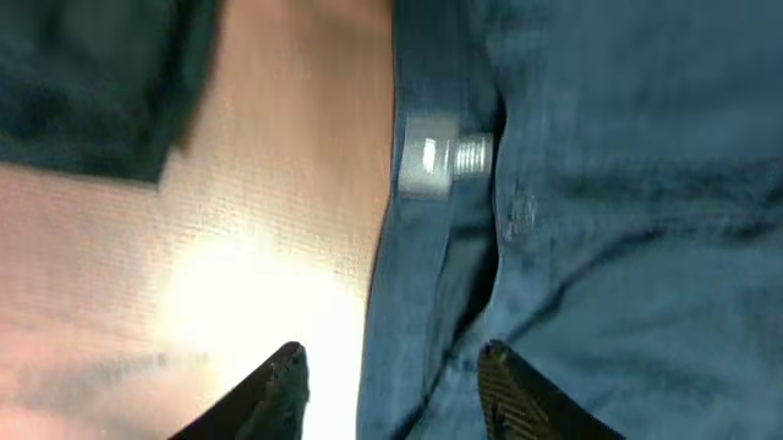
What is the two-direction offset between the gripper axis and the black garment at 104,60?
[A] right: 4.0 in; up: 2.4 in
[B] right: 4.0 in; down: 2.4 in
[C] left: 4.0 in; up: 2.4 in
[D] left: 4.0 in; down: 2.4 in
[C] left: 4.0 in; up: 2.4 in
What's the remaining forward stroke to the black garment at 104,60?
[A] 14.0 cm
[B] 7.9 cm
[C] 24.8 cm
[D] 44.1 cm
[B] 7.9 cm
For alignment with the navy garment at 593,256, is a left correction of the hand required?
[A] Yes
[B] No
[B] No
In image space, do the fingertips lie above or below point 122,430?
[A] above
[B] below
[A] above
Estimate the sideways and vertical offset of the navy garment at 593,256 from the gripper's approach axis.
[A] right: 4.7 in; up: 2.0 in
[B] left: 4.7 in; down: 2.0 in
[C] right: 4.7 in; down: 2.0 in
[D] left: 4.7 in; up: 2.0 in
[C] right: 4.7 in; down: 2.0 in
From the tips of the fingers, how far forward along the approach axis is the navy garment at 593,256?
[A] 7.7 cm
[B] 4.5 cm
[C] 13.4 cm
[C] 13.4 cm
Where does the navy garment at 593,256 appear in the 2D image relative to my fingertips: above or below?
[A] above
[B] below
[A] above
